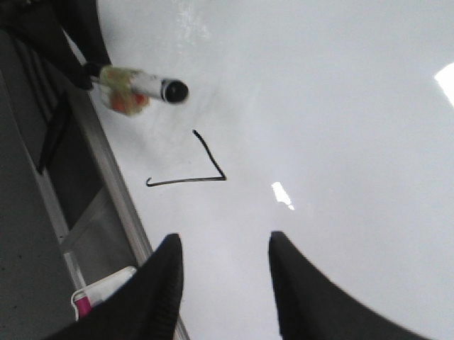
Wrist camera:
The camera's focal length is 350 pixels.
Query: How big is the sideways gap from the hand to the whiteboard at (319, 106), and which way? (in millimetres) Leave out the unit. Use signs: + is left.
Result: -80
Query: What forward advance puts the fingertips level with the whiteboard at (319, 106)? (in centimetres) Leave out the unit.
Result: 20.1
